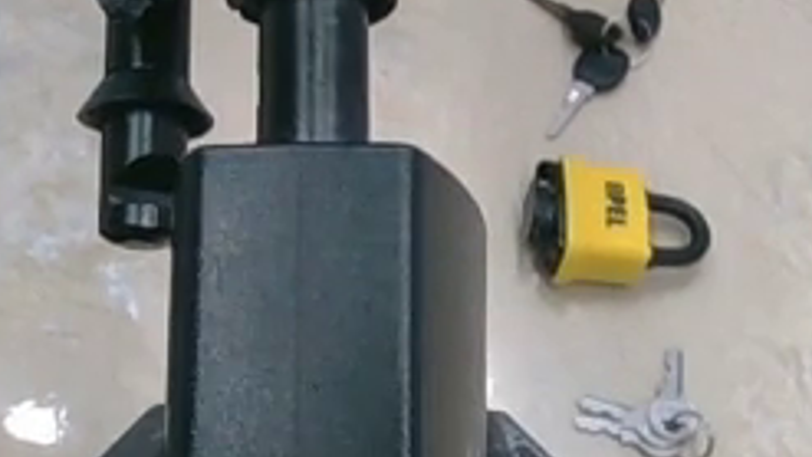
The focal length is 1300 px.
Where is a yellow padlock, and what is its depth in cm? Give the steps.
Pixel: (590, 212)
Opposite edges: (524, 221), (705, 221)
Size in the image = 705 - 524 = 181 px
Real size ≈ 7.4 cm
Distance = focal length · real size / size in the image = 1300 · 7.4 / 181 = 53.1 cm
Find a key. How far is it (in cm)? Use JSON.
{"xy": [596, 70], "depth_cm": 55.7}
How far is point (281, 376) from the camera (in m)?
0.093
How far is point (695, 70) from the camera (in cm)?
56.4
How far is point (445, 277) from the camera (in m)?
0.101
